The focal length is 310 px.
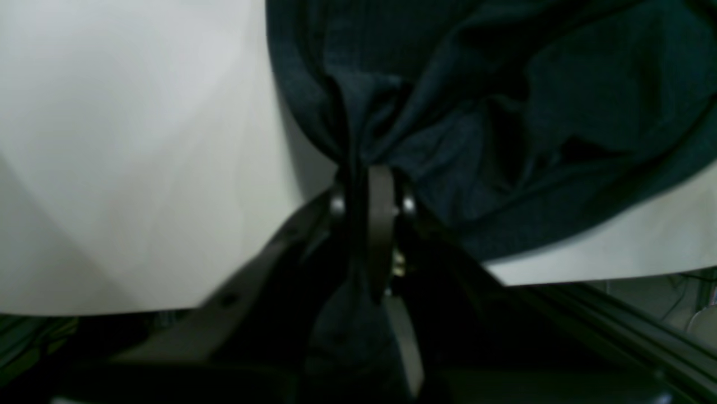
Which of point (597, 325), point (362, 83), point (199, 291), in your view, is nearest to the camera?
point (362, 83)

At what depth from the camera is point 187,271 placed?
0.524 ft

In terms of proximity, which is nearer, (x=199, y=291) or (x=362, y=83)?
(x=362, y=83)

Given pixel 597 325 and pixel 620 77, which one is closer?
pixel 620 77

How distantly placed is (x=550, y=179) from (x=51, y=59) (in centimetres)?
25.4

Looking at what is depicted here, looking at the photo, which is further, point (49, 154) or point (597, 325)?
point (597, 325)

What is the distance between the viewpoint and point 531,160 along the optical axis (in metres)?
0.15

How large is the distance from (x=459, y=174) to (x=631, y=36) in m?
0.12

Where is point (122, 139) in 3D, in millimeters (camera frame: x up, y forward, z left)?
(32, 149, 120)

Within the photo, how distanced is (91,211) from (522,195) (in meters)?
0.22

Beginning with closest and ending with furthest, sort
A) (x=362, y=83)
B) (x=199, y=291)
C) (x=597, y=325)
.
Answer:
(x=362, y=83) → (x=199, y=291) → (x=597, y=325)

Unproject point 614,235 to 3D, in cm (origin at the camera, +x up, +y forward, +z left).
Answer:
(-1.8, 18.2, -15.1)

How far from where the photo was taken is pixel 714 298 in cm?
105.5

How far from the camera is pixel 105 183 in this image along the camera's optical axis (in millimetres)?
151

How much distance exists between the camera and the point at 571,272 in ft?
0.60

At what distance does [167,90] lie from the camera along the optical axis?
0.15 meters

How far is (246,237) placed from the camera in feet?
0.52

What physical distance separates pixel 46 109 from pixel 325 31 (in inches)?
5.57

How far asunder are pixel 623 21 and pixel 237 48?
19.5 cm

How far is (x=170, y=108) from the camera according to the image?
149 millimetres

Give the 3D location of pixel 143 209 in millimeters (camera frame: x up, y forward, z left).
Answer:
(-2, 154, 113)

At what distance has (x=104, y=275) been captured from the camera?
157 mm

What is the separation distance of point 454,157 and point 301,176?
0.08m
